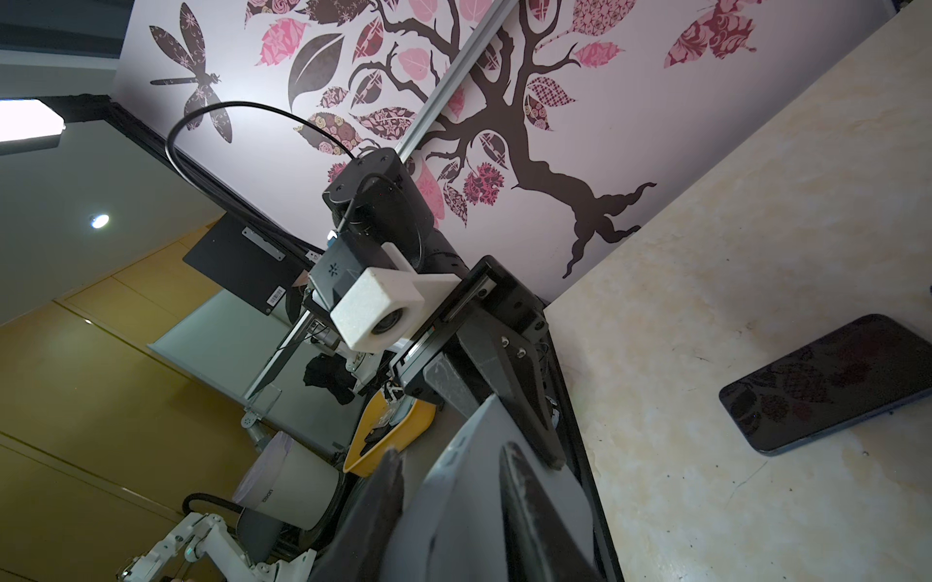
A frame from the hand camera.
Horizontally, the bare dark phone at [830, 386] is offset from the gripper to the right.
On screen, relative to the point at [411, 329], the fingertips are lower.
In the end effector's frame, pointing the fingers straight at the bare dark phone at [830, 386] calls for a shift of 33.7 cm to the right and 12.4 cm down.
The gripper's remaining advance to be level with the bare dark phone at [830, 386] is 15.1 cm.
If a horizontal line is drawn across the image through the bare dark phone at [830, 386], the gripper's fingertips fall below it.
